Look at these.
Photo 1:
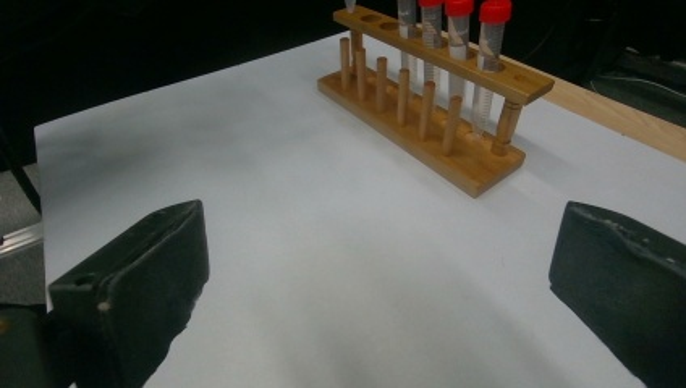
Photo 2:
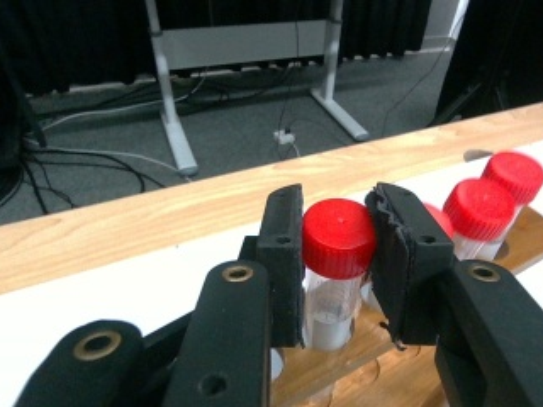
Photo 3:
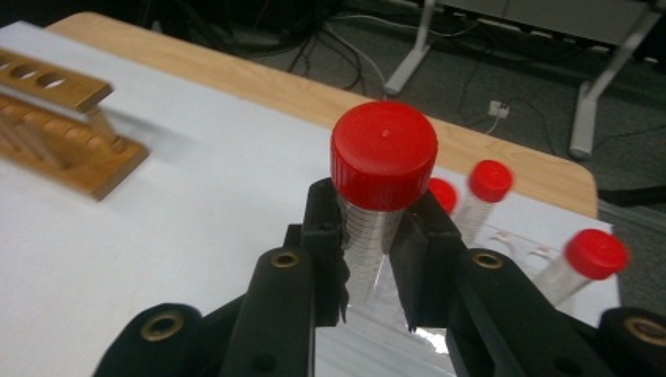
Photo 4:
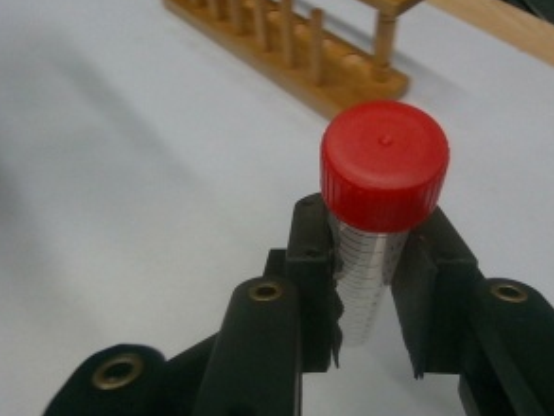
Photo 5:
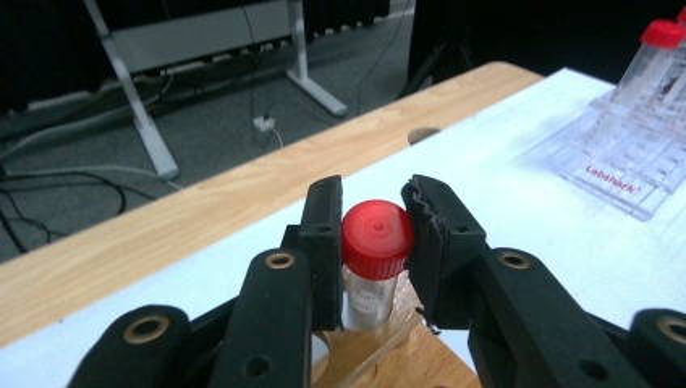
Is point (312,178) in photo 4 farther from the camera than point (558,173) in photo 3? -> no
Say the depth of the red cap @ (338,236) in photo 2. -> 8.8 centimetres
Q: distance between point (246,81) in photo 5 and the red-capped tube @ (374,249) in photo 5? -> 187.5 centimetres
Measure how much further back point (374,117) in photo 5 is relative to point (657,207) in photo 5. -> 13.9 centimetres
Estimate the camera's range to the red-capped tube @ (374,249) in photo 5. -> 8.1 centimetres
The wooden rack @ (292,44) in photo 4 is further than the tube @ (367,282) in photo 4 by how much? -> 21.3 centimetres
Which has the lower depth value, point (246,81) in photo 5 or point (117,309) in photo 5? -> point (117,309) in photo 5
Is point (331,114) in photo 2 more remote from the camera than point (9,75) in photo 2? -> yes
